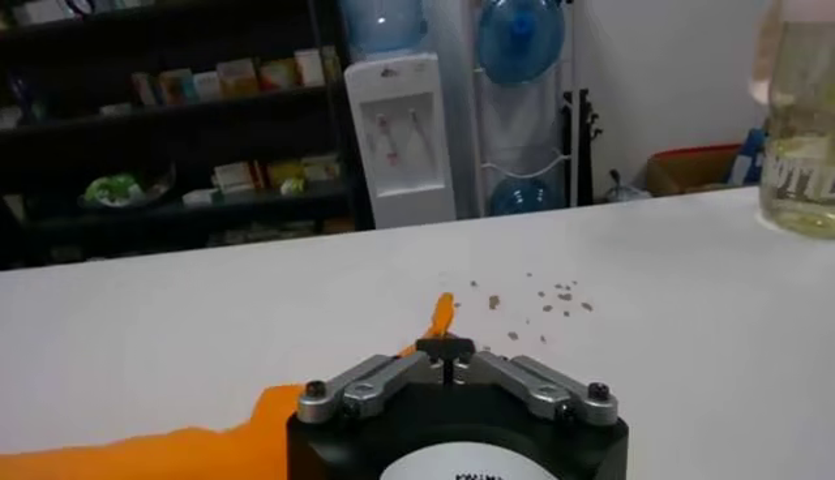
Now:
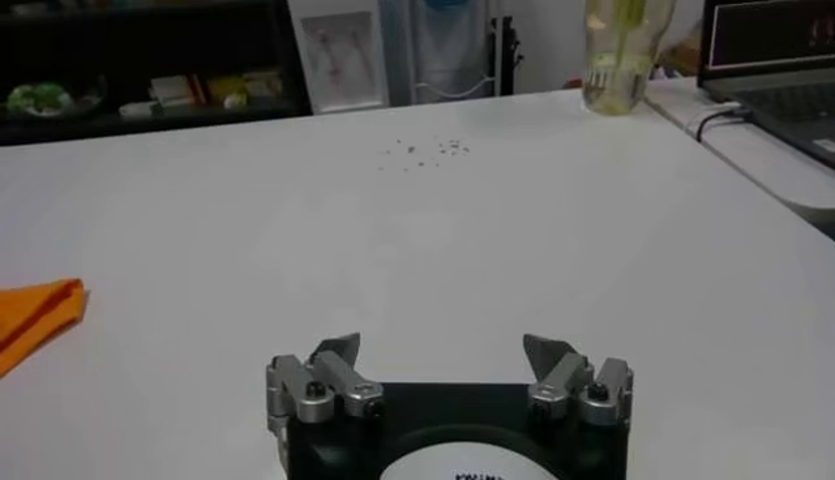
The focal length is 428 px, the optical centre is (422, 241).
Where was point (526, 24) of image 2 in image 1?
[600, 95]
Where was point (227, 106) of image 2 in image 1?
[284, 191]
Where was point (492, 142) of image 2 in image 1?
[630, 291]
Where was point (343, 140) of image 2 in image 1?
[390, 277]
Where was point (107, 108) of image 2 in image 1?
[172, 196]
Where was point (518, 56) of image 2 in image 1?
[595, 130]
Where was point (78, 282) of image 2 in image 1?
out of view
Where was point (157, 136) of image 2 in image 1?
[157, 260]
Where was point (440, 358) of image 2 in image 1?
out of view
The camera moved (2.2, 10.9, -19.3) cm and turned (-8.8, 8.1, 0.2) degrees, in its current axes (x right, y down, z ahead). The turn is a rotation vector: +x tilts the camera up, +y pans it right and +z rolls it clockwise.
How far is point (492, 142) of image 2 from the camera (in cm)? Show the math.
In image 1: (630, 291)
Lens distortion: small
Without the rotation = (630, 291) rotated by (8.8, -8.1, -0.2) degrees = (559, 223)
Disparity in y = 223 − 142 = 81 px
Pixels from centre = 223 − 241 = -18 px
Depth = (focal length × move down − pixels from centre × move ahead) ÷ disparity = (428 × 10.9 − (-18) × (-19.3)) ÷ 81 = (4665.2 − 347.4) ÷ 81 = 4317.8 ÷ 81 = 53.3 cm
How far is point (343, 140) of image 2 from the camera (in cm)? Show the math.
In image 1: (390, 277)
Lens distortion: small
Without the rotation = (390, 277) rotated by (8.8, -8.1, -0.2) degrees = (328, 211)
Disparity in y = 211 − 140 = 71 px
Pixels from centre = 211 − 241 = -30 px
Depth = (focal length × move down − pixels from centre × move ahead) ÷ disparity = (428 × 10.9 − (-30) × (-19.3)) ÷ 71 = (4665.2 − 579) ÷ 71 = 4086.2 ÷ 71 = 57.6 cm
